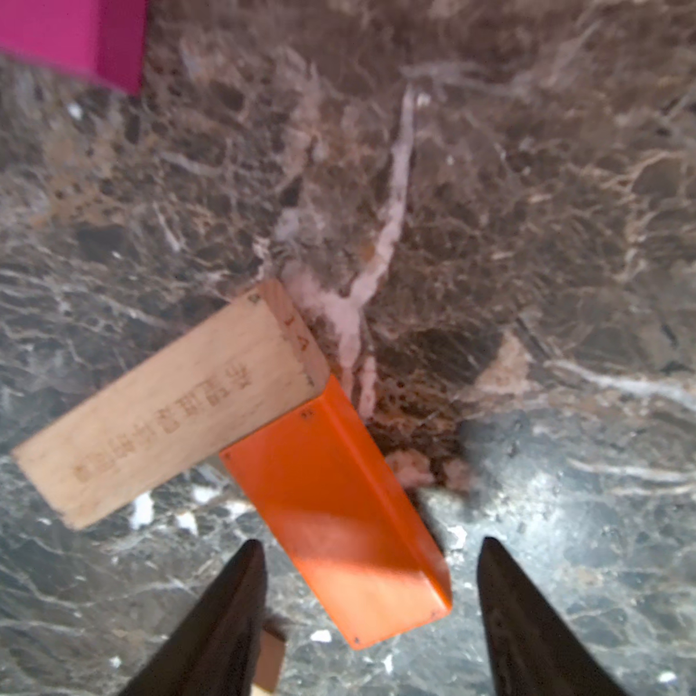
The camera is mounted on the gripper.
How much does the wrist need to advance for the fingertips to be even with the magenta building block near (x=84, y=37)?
2.2 centimeters.
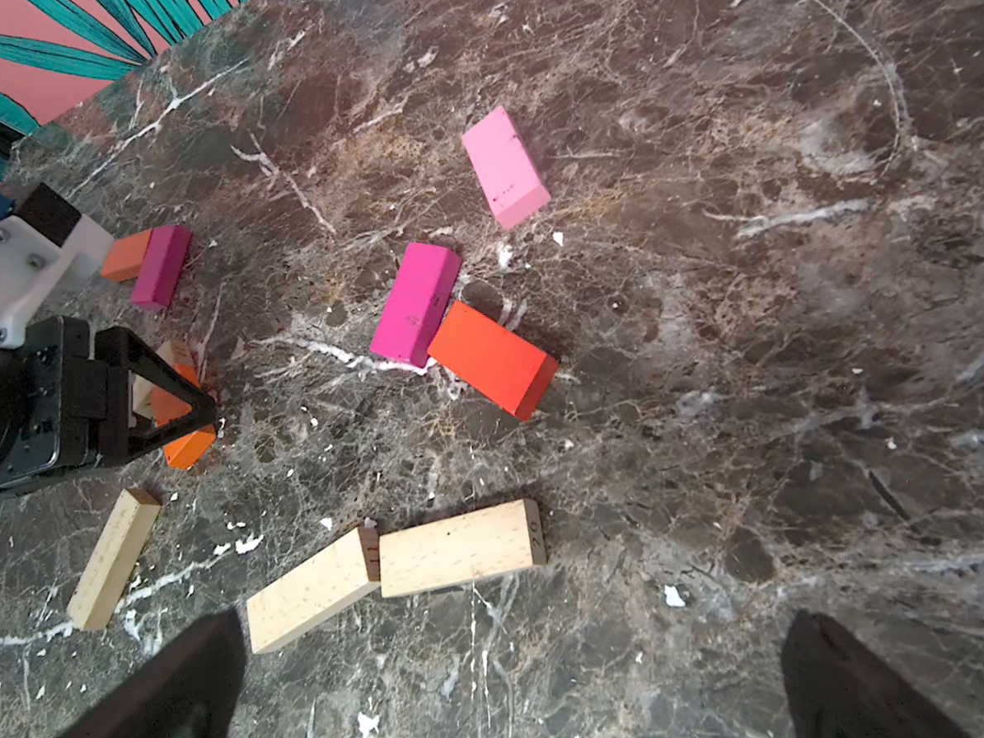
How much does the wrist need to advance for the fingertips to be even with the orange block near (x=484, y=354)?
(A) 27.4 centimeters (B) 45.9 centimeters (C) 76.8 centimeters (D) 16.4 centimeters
D
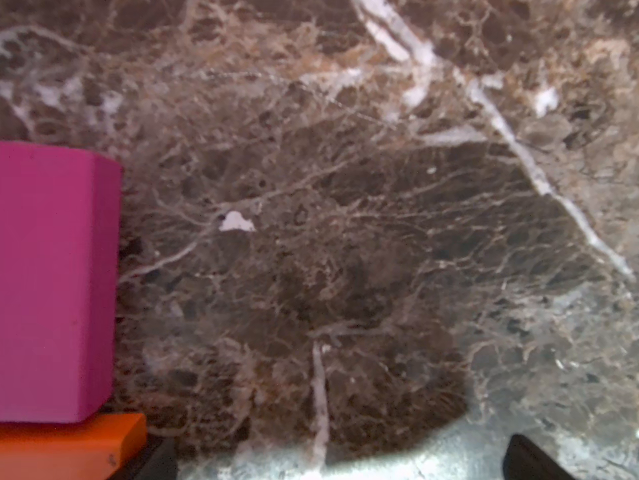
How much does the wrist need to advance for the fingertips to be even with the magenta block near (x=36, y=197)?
1.2 centimeters.
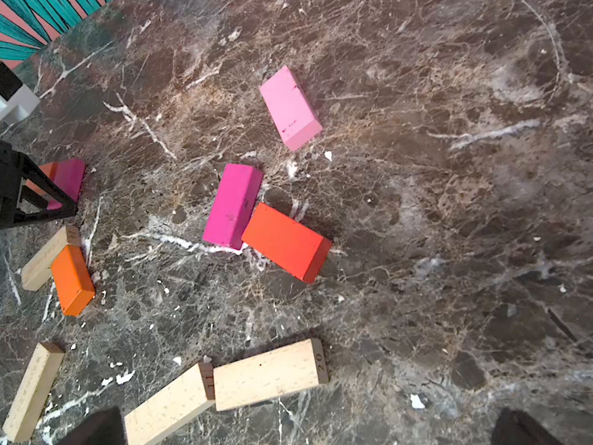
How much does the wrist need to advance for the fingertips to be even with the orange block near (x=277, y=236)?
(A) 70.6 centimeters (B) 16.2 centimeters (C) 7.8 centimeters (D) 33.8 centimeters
B
